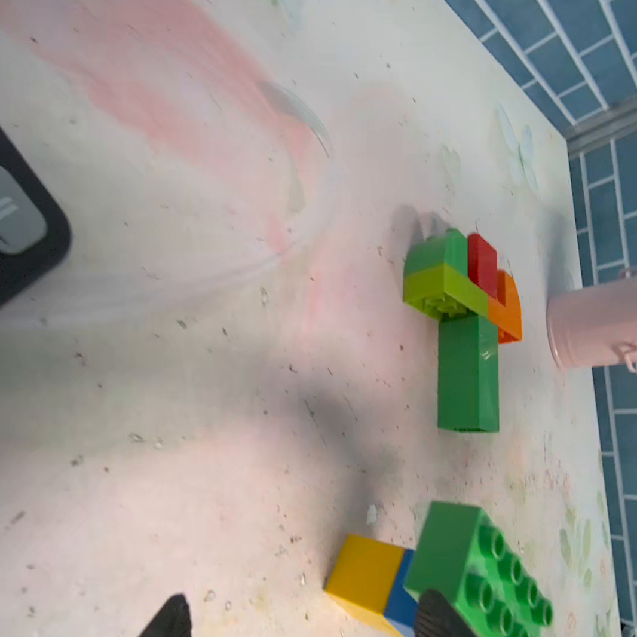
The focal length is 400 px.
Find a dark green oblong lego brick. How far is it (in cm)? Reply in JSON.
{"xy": [446, 248], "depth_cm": 27.0}
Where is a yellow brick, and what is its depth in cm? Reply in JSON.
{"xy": [363, 576], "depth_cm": 20.1}
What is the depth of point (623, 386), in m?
0.635
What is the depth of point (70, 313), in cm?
14.5
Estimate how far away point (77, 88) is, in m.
0.153
